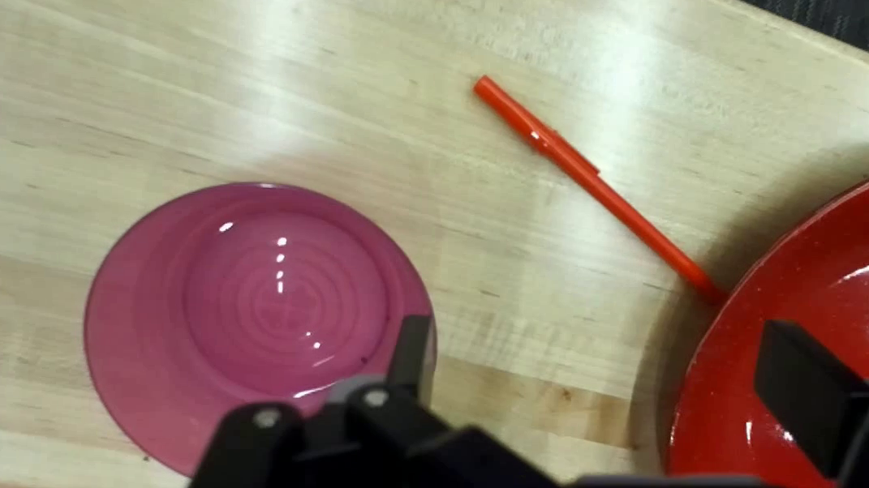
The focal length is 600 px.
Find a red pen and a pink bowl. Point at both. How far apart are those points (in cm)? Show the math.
Red pen: pixel (591, 181), depth ≈ 24.9 cm
Pink bowl: pixel (284, 297), depth ≈ 24.8 cm
Gap across the image ≈ 13.7 cm
Depth gap = 24.9 - 24.8 = 0.1 cm
Total distance = √(gap across the image² + depth gap²) = √(13.7² + 0.1²) = 13.7 cm
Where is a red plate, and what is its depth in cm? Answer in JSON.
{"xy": [828, 249], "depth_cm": 25.9}
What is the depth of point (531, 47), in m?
0.237
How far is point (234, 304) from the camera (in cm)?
24.6
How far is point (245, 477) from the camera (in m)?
0.091
